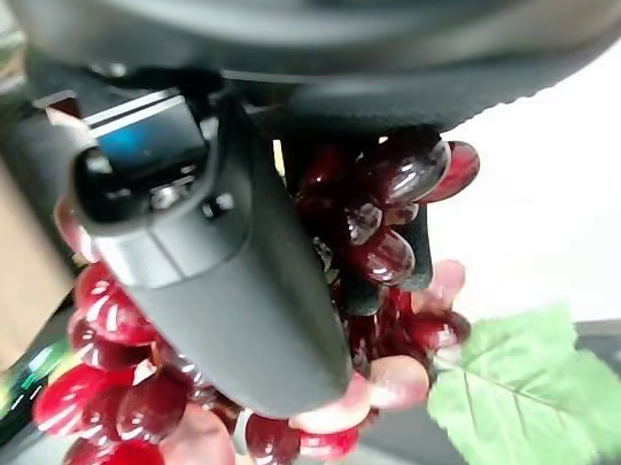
[INFO] range the point at (300, 121) to the point at (84, 300) (centimeters): 7.2
[INFO] the point at (115, 21)/the point at (300, 121) farther from lens: point at (300, 121)
[INFO] depth order the point at (84, 300) vs the point at (281, 285) - farther: point at (84, 300)
